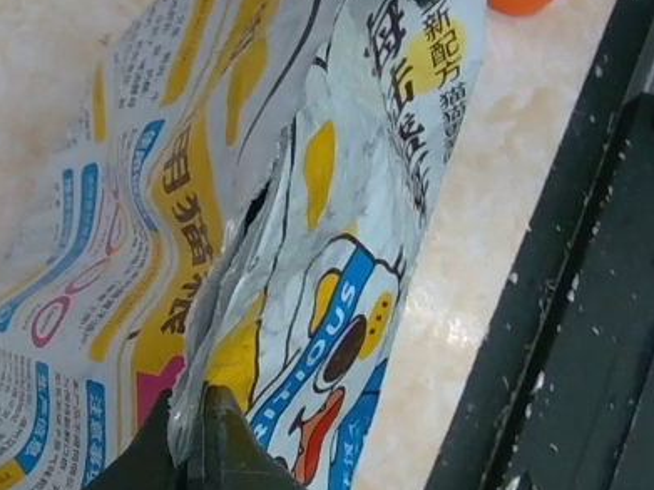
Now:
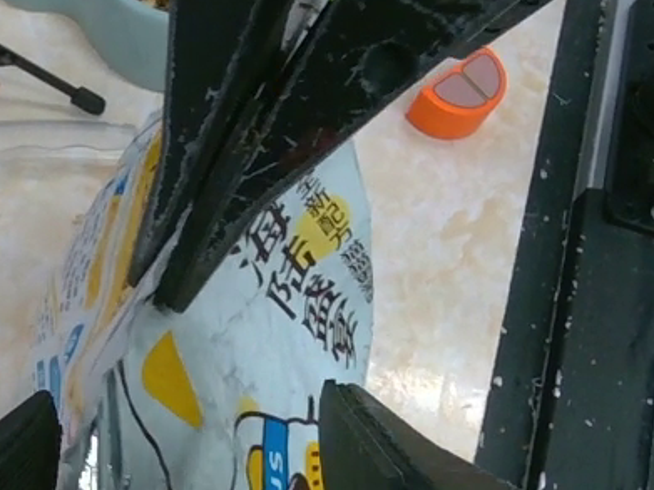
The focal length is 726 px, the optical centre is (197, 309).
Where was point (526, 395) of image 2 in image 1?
[537, 296]
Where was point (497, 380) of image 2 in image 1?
[513, 276]
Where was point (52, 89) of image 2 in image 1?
out of view
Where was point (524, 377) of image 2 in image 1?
[539, 277]
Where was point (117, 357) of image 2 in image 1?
moved
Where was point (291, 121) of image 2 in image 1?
moved
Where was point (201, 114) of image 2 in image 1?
moved
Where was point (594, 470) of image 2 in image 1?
[592, 377]
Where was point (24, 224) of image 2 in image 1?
[46, 35]
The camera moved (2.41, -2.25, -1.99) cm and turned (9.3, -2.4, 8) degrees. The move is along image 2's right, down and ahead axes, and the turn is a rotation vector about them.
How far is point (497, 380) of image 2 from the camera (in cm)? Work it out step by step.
Same point in image 1: (513, 276)
Lens distortion: small
With the camera's turn undone = (513, 276) rotated by (-9.3, 2.4, -8) degrees = (551, 347)
Disparity in x = 551 − 497 = 54 px
Pixels from centre = 551 − 197 = 354 px
Depth = (focal length × move right − pixels from centre × move ahead) / disparity = (726 × 2.41 − 354 × (-1.99)) / 54 = (1749.66 − (-704.46)) / 54 = 2454.12 / 54 = 45.4 cm
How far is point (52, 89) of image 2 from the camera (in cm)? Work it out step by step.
Same point in image 1: out of view, so can't triangulate
Estimated depth ≈ 48.8 cm
